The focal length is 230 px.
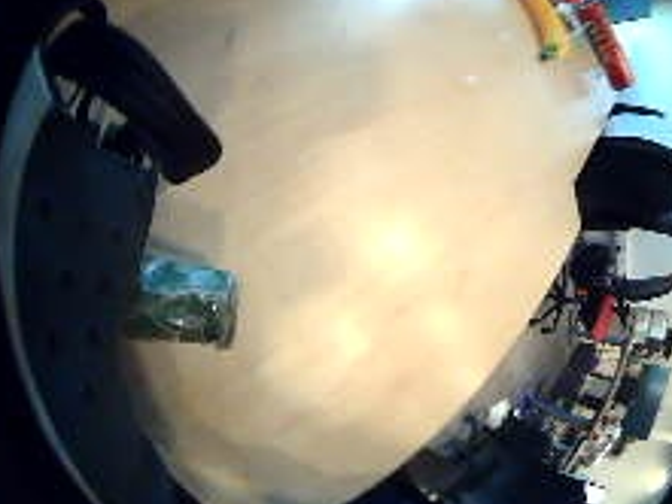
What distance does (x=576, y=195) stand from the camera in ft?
0.41

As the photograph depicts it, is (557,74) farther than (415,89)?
Yes

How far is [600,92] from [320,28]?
18.54 inches

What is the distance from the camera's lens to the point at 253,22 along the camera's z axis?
63mm

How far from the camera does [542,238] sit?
4.36 inches

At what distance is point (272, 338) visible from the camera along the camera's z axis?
0.08m

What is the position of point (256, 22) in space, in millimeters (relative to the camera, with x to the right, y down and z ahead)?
(-38, -84, 64)

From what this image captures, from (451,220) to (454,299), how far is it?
36 mm

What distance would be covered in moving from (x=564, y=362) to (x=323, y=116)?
1649mm

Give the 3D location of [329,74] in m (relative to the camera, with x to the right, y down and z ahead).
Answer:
(-0.006, -0.066, 0.074)

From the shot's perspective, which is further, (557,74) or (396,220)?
(557,74)

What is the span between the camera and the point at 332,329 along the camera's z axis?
0.08 meters

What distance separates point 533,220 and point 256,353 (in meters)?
0.15

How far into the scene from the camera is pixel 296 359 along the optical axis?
0.08 meters

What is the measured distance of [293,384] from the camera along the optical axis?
0.265 ft

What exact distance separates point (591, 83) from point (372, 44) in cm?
40.6

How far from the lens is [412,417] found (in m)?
0.10

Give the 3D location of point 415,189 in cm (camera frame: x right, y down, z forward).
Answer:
(3.1, -2.5, 8.7)

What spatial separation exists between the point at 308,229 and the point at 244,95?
5.0 centimetres

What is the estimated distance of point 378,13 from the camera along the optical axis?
0.251 feet
